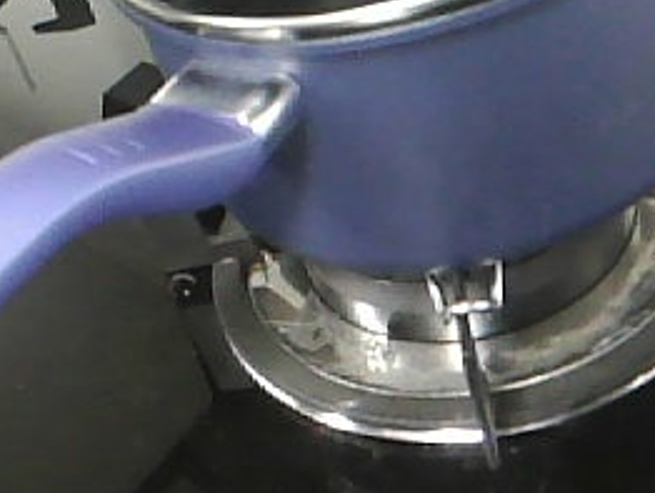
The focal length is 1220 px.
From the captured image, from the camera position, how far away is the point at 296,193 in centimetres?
32.7

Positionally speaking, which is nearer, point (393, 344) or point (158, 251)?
point (393, 344)

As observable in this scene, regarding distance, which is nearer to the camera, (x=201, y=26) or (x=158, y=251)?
(x=201, y=26)

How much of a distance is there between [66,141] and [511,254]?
12.6 centimetres

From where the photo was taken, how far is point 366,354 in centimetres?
38.3

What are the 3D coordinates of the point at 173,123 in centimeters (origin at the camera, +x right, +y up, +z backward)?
(-3.5, 2.8, -27.8)

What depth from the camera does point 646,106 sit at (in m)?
0.313

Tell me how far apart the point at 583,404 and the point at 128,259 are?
0.196 metres

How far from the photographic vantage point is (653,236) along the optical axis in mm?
392

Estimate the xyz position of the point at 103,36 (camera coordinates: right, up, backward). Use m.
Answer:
(-0.111, 0.104, -0.606)

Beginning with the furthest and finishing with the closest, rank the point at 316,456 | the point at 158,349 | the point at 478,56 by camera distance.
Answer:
1. the point at 158,349
2. the point at 316,456
3. the point at 478,56

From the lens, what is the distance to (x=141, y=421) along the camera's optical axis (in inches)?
16.08

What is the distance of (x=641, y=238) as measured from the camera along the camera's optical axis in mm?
392

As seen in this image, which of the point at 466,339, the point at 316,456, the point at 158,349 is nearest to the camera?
the point at 466,339

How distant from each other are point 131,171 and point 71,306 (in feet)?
0.707

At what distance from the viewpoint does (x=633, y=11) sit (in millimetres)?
293

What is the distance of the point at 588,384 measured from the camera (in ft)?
1.182

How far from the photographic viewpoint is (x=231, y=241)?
17.60 inches

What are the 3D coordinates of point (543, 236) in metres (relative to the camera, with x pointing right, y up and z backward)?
(0.056, 0.002, -0.325)

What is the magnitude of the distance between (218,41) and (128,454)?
161 millimetres

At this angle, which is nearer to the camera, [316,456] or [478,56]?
[478,56]

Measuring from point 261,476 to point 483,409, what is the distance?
0.075 meters

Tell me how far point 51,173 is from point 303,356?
159 millimetres
